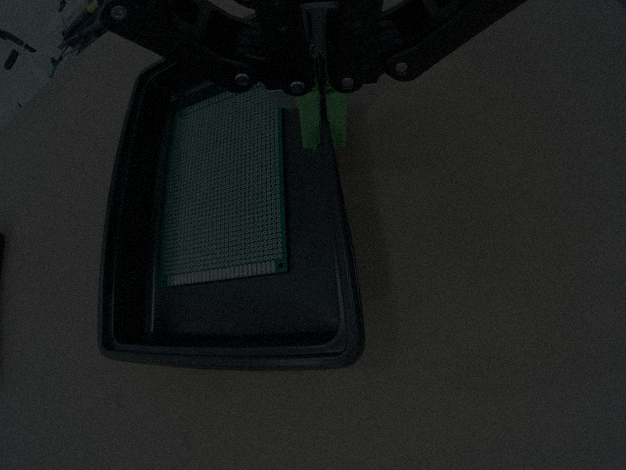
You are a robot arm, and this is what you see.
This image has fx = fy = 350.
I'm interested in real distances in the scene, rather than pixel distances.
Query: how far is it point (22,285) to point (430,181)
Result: 35.6 cm
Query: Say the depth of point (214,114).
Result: 19.2 cm
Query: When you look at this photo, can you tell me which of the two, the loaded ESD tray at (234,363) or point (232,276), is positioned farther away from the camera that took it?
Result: point (232,276)
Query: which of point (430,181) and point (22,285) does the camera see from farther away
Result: point (22,285)
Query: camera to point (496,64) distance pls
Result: 15.0 cm
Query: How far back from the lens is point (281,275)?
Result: 14.9 cm
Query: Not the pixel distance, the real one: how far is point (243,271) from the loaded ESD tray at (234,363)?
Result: 4.5 cm
